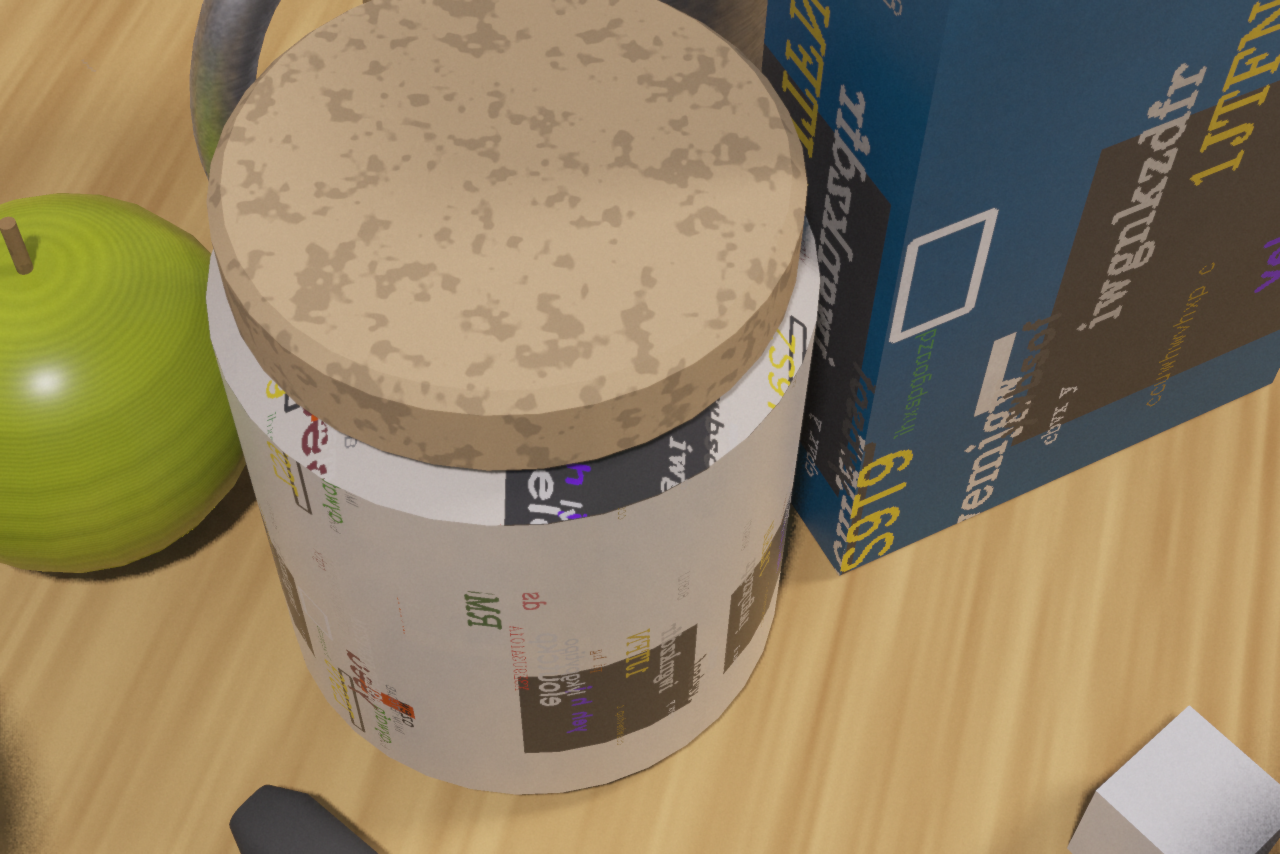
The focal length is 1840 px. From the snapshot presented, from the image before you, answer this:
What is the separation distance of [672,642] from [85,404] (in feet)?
0.31

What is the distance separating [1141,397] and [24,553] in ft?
0.61

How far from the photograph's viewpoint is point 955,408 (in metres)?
0.29

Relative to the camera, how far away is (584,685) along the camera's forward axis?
25.7cm

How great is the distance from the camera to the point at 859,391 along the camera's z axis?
0.28 m

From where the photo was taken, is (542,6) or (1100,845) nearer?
(542,6)

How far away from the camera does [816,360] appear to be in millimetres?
286

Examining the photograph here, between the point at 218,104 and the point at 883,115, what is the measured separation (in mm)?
102

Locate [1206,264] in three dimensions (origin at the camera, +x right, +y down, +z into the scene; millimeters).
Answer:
(89, -25, 289)

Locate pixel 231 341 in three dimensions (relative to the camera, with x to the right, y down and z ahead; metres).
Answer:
(-0.052, -0.011, 0.234)

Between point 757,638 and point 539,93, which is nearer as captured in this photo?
point 539,93

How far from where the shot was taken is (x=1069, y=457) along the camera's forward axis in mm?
321

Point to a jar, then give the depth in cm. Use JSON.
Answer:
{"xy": [518, 372], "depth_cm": 20.9}

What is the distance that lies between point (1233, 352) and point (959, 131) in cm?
11.2

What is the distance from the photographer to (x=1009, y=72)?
8.88 inches

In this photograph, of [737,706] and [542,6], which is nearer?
[542,6]

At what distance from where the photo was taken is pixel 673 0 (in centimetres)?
27.6

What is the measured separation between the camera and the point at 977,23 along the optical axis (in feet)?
0.71
